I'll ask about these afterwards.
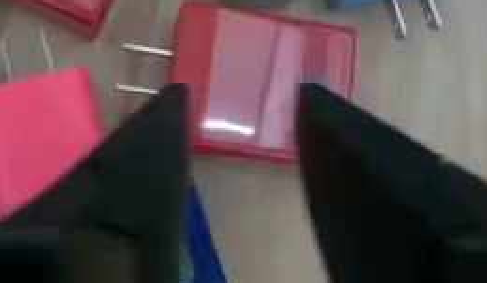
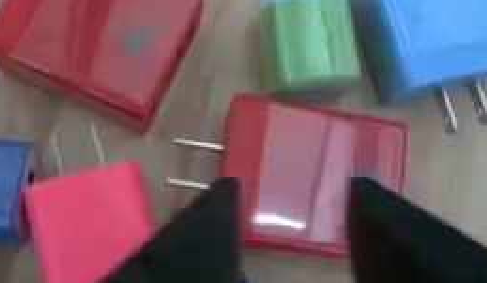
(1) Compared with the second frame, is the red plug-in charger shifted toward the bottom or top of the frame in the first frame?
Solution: Top.
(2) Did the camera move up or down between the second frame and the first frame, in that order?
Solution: Down.
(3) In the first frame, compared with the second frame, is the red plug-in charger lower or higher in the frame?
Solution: Higher.
